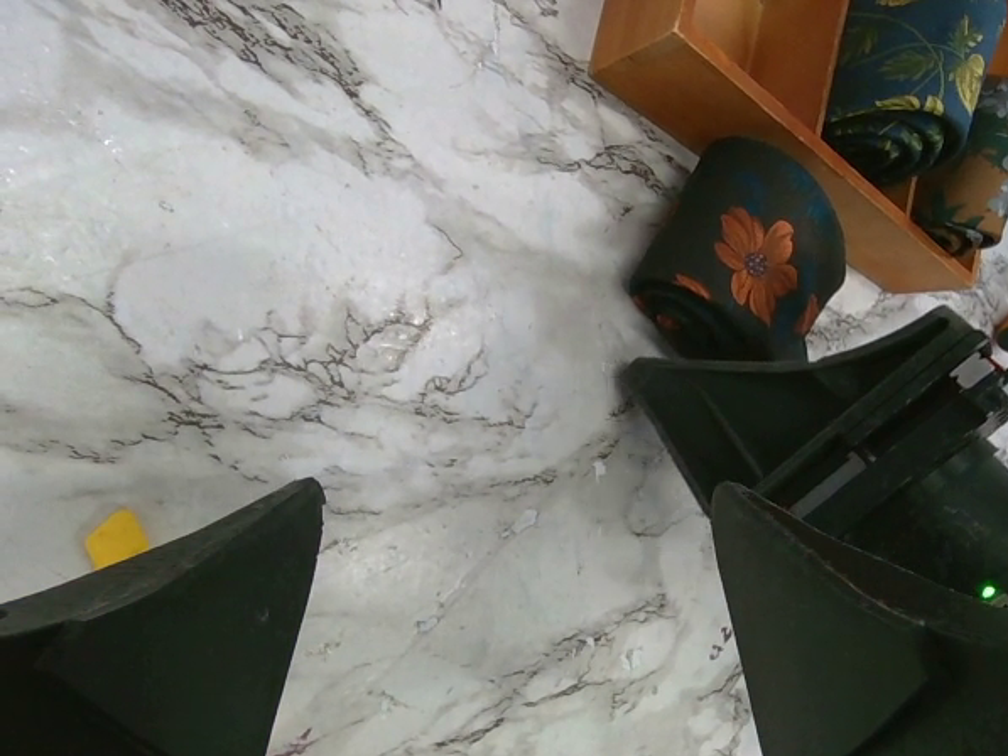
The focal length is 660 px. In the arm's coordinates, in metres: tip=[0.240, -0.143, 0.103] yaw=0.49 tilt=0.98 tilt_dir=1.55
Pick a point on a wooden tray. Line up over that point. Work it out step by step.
Wooden tray: at (711, 68)
Going straight down, the gripper lands at: (364, 455)
Error right in the picture ≈ 0.115 m
Error up in the picture ≈ 0.139 m
Picture right, in the arm's axes = (cos(yaw), sin(yaw)) = (cos(0.49), sin(0.49)) = (0.882, 0.471)
Picture up, in the arm's axes = (-sin(yaw), cos(yaw)) = (-0.471, 0.882)
Move = error right × picture right + error up × picture up = 0.115 × (0.882, 0.471) + 0.139 × (-0.471, 0.882) = (0.036, 0.177) m
Target = tip + move = (0.240, -0.143) + (0.036, 0.177) = (0.276, 0.034) m
Distance to move = √(0.036² + 0.177²) = 0.181 m
Lined up before the move (within 0.02 m)? 0.181 ≥ 0.02, so no
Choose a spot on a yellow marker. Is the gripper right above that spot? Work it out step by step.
Yellow marker: at (119, 539)
Going straight down, the gripper lands at: (364, 455)
Error right in the picture ≈ -0.072 m
Error up in the picture ≈ -0.017 m
Picture right, in the arm's axes = (cos(yaw), sin(yaw)) = (cos(0.49), sin(0.49)) = (0.882, 0.471)
Picture up, in the arm's axes = (-sin(yaw), cos(yaw)) = (-0.471, 0.882)
Move = error right × picture right + error up × picture up = -0.072 × (0.882, 0.471) + (-0.017) × (-0.471, 0.882) = (-0.055, -0.049) m
Target = tip + move = (0.240, -0.143) + (-0.055, -0.049) = (0.185, -0.192) m
Distance to move = √((-0.055)² + (-0.049)²) = 0.074 m
Lined up (within 0.02 m)? 0.074 ≥ 0.02, so no
